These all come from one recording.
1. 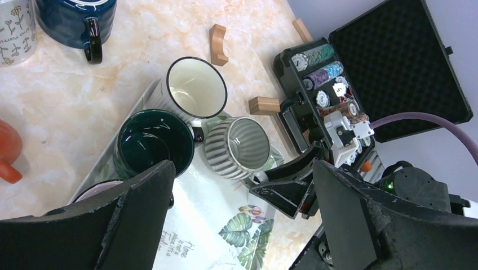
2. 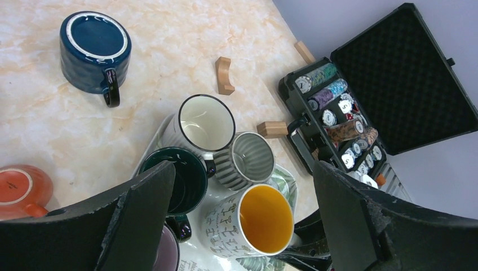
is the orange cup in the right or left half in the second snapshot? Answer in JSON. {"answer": "left"}
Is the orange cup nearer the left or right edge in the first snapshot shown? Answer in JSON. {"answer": "left"}
